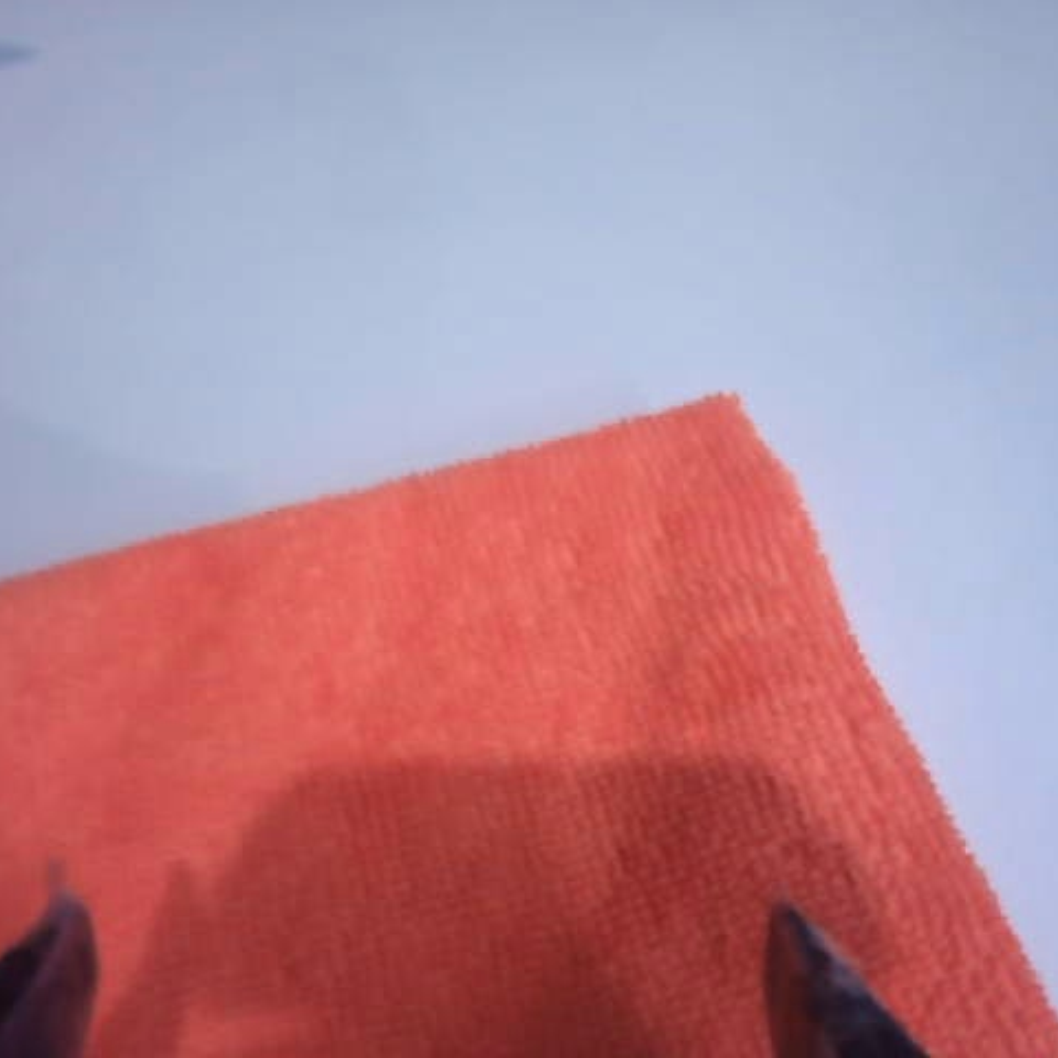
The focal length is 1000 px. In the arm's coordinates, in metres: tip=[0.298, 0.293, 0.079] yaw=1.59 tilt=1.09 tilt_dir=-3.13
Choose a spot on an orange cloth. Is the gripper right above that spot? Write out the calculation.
Orange cloth: pixel (441, 774)
Spot straight below the gripper: (444, 966)
Offset right in the picture ~ -0.002 m
Offset up in the picture ~ 0.024 m
Picture right, in the arm's axes = (cos(yaw), sin(yaw)) = (cos(1.59), sin(1.59)) = (-0.019, 1.000)
Picture up, in the arm's axes = (-sin(yaw), cos(yaw)) = (-1.000, -0.019)
Move = offset right * picture right + offset up * picture up = -0.002 * (-0.019, 1.000) + 0.024 * (-1.000, -0.019) = (-0.024, -0.002) m
New position = tip + move = (0.298, 0.293) + (-0.024, -0.002) = (0.274, 0.291) m
Length of the move = sqrt((-0.024)**2 + (-0.002)**2) = 0.024 m
Lined up (within 0.02 m)? 0.024 >= 0.02, so no
